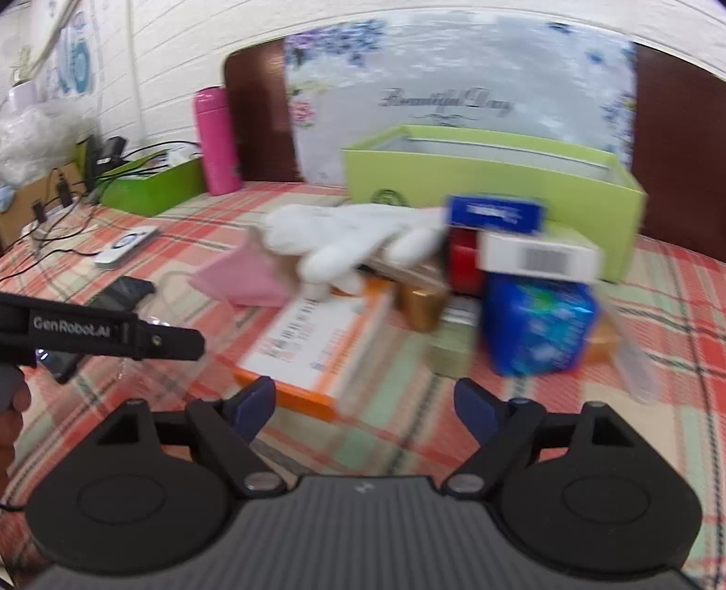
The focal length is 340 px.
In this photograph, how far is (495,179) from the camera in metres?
0.26

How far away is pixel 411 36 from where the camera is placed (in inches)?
13.73

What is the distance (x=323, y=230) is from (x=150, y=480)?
0.625 feet

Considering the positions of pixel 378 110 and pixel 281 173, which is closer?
pixel 378 110

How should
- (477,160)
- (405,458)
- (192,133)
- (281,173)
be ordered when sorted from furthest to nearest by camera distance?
(192,133), (281,173), (477,160), (405,458)

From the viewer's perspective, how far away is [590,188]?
0.727 ft

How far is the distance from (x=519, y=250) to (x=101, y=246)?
1.823 feet

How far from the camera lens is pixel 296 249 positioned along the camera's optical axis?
217 millimetres

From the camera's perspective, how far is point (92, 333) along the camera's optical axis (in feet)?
0.36

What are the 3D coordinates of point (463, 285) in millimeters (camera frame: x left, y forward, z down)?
(-64, 214, -6)

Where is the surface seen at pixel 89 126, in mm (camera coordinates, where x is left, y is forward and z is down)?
(974, 835, -605)

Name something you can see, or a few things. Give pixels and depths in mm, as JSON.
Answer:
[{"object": "orange-and-white medicine box", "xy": [323, 345], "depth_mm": 205}]

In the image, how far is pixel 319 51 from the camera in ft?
1.34

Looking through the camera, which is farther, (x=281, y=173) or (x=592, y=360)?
(x=281, y=173)

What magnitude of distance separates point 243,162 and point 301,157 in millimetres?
145

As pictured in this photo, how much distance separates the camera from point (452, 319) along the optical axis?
0.21 metres

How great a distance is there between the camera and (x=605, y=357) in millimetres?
188

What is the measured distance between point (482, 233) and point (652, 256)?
0.895ft
